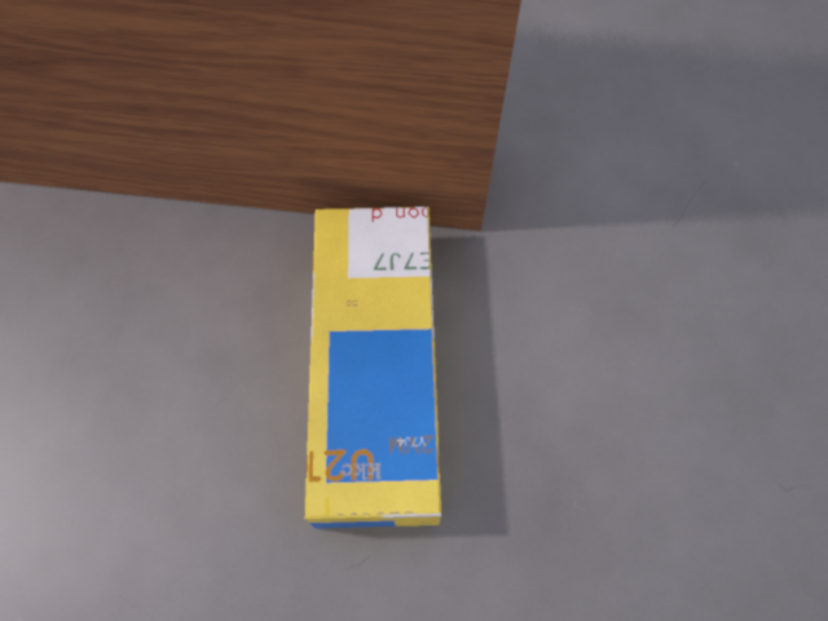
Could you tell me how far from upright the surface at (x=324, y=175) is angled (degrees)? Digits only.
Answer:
0
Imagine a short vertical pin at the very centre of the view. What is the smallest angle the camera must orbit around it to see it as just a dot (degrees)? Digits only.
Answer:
24
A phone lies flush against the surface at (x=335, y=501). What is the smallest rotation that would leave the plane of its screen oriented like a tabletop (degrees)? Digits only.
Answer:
0
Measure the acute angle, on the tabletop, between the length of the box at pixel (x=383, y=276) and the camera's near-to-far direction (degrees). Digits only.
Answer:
2
